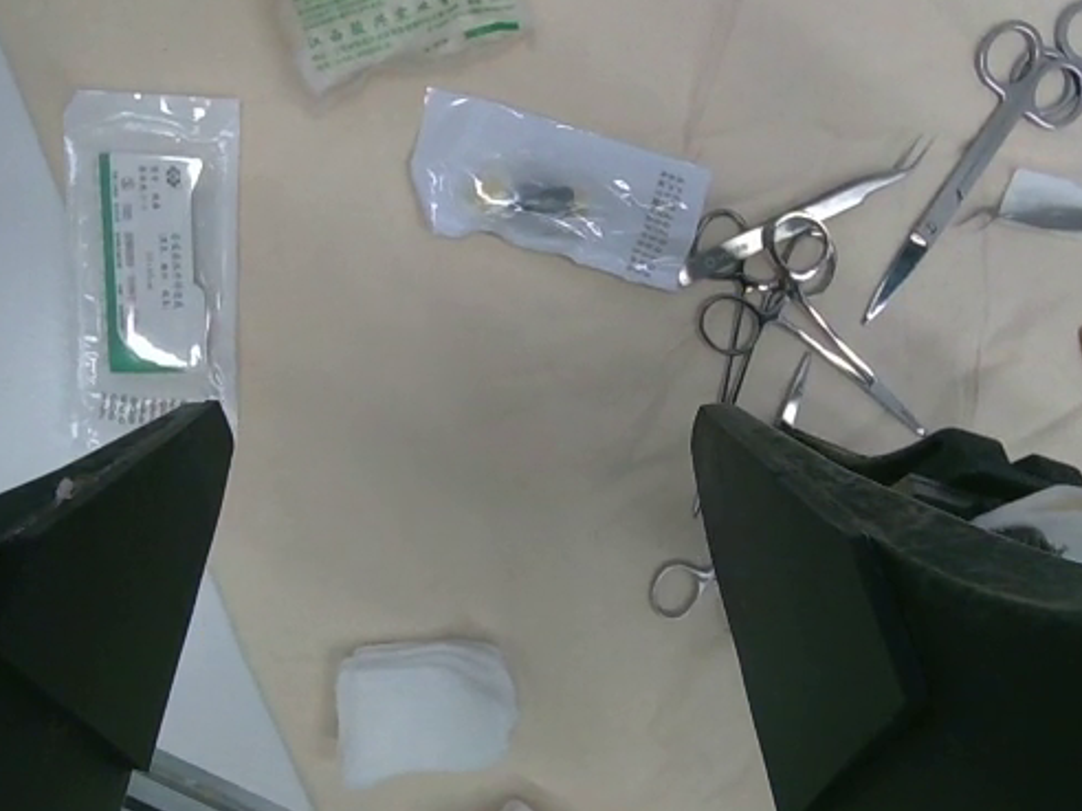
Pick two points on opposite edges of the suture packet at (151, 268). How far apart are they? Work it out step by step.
Actual size ≈ 5.7 cm
Endpoints: (73, 268), (236, 268)
Size in pixels = 236 − 73 = 163 px
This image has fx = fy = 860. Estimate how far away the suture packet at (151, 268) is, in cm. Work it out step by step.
Depth = focal length × actual size ÷ size in pixels = 860 × 5.7 ÷ 163 = 30.1 cm
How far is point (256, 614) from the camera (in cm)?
34.1
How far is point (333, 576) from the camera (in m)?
0.344
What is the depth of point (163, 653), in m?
0.123
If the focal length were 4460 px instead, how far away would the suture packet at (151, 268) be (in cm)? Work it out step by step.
Depth = focal length × actual size ÷ size in pixels = 4460 × 5.7 ÷ 163 = 156.0 cm
